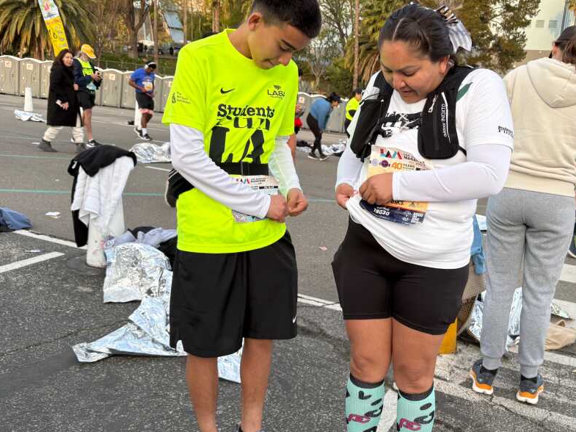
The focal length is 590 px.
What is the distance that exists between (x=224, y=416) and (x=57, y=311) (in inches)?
71.8

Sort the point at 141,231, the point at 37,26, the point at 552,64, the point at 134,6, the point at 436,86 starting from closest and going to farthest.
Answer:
the point at 436,86, the point at 552,64, the point at 141,231, the point at 37,26, the point at 134,6

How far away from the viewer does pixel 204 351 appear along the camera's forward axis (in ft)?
7.58

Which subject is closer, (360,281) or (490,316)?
(360,281)

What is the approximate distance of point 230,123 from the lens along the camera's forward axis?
2258 mm

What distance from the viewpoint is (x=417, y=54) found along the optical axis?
196 centimetres

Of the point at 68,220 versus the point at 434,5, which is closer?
the point at 434,5

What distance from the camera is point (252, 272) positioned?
235 centimetres

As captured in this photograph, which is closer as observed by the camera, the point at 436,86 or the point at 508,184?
the point at 436,86

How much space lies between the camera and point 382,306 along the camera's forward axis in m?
2.15

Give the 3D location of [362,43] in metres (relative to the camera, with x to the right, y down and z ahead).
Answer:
(5.80, -13.24, 45.82)

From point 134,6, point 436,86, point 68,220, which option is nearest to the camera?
point 436,86

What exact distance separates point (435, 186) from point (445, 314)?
477 millimetres

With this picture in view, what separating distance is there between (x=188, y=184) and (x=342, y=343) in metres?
2.13

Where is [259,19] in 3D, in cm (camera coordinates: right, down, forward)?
(-10, -70, 215)

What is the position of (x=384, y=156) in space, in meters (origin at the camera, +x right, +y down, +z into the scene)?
(0.36, -0.22, 2.17)

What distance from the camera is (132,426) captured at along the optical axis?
9.49ft

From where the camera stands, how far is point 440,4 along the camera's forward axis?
2297mm

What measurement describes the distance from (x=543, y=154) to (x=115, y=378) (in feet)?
8.79

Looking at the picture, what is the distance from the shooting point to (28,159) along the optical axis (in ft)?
35.4

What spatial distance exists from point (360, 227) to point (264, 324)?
0.58m

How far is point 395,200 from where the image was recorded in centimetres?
203

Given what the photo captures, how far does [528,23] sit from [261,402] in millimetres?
43393
